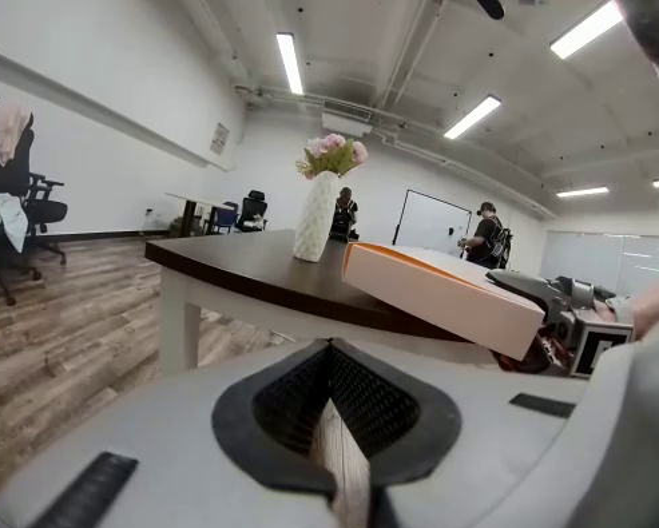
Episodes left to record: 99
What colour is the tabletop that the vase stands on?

Dark brown

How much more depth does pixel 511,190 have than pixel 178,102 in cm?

152 cm

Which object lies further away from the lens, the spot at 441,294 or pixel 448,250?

pixel 448,250

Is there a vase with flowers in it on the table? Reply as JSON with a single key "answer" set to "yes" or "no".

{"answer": "yes"}

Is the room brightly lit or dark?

Brightly lit

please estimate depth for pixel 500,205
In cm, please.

405 cm

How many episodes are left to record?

99 episodes

